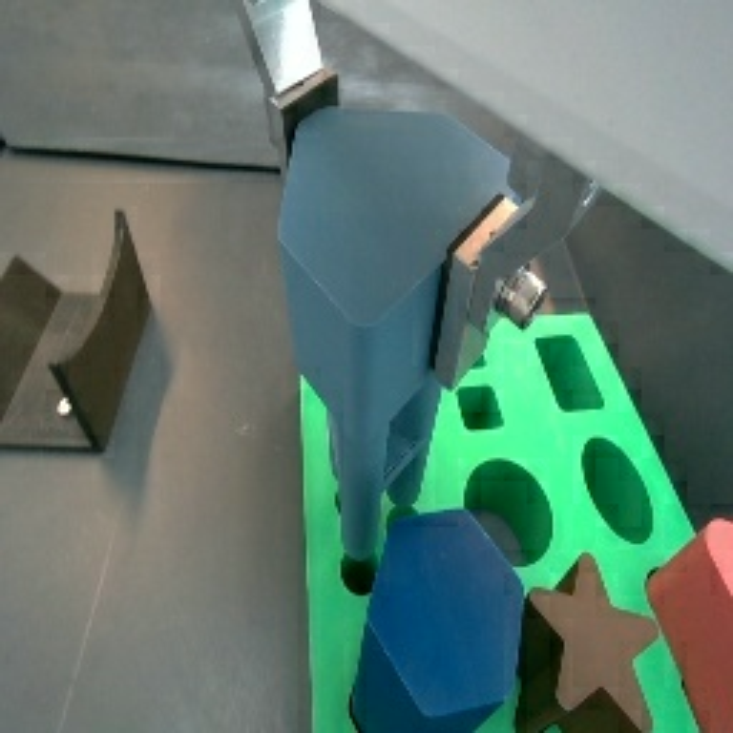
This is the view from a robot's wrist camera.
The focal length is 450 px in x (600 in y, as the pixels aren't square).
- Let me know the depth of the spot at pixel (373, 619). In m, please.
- 0.133 m
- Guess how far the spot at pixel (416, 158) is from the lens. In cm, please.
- 12.8 cm
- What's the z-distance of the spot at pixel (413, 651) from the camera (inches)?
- 5.1 in
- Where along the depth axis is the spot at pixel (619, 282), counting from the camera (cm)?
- 39.6 cm
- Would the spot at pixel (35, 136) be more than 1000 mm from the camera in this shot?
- nope
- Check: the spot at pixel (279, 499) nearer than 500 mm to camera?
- yep
